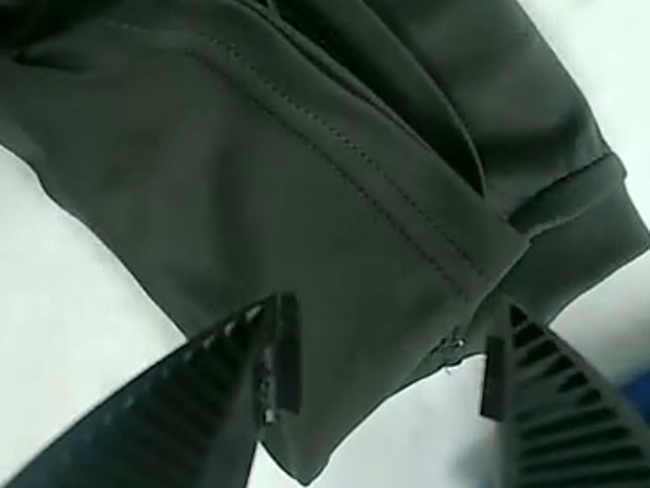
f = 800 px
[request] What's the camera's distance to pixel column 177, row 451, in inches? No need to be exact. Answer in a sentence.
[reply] From where the picture was taken, pixel column 177, row 451 is about 4 in away.
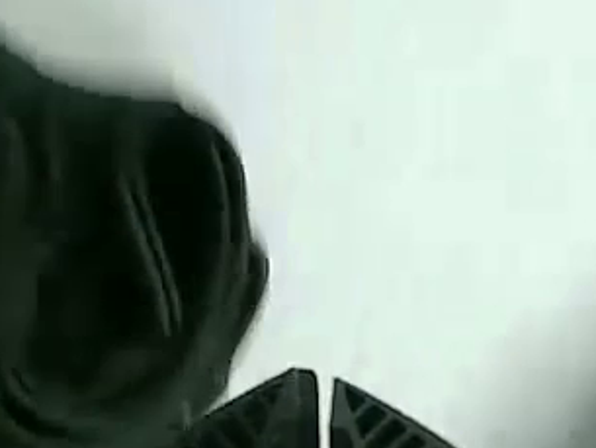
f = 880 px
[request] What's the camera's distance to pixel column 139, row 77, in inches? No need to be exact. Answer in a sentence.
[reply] From where the picture was taken, pixel column 139, row 77 is about 10 in away.
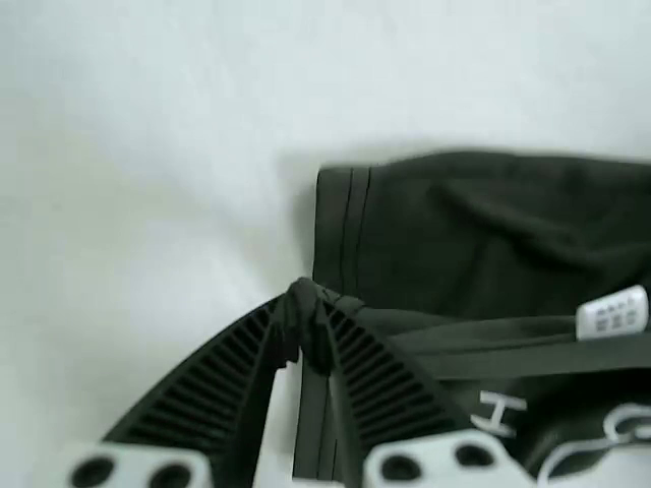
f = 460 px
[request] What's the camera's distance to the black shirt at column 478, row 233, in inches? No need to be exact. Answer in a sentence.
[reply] From where the picture was taken, the black shirt at column 478, row 233 is about 7 in away.
